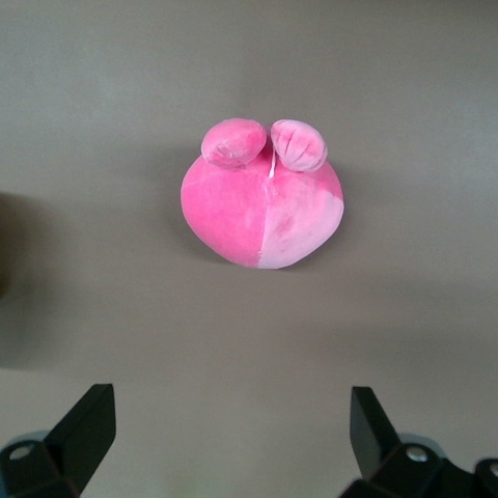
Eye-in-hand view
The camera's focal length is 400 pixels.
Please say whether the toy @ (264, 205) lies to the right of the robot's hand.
Yes
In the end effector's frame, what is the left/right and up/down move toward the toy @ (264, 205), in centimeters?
1.3 right / 7.6 up
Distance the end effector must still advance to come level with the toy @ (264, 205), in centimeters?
23.8
